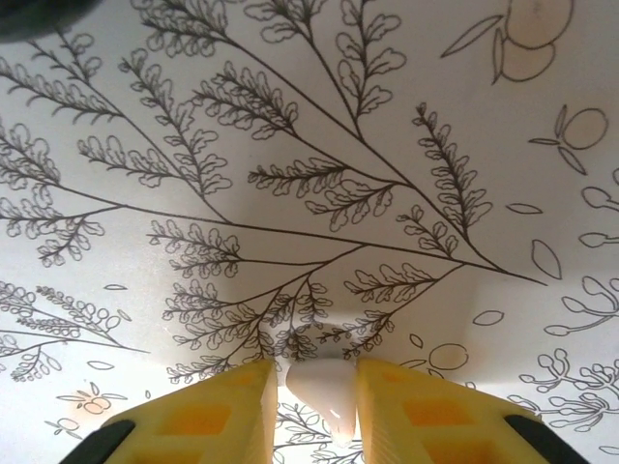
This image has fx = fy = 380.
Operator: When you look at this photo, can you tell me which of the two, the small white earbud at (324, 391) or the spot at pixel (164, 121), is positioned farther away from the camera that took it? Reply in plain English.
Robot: The small white earbud at (324, 391) is further away.
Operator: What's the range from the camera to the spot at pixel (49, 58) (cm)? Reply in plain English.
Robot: Around 6.1 cm.
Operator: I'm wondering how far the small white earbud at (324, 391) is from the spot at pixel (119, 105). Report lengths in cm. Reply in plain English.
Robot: Roughly 7.2 cm in a straight line.
